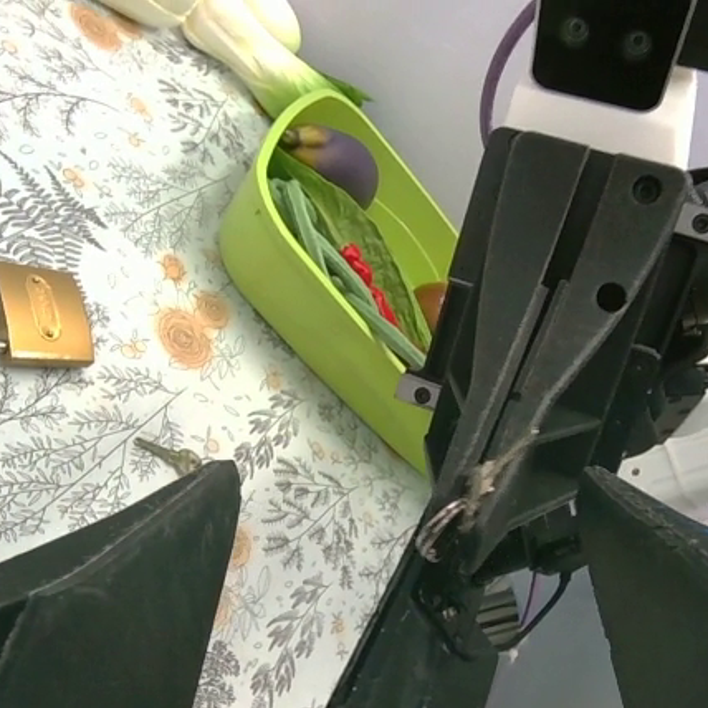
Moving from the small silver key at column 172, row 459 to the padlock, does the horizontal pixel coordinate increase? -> no
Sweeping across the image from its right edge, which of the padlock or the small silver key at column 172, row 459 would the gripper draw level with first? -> the small silver key
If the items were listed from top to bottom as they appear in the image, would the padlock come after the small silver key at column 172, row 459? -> no
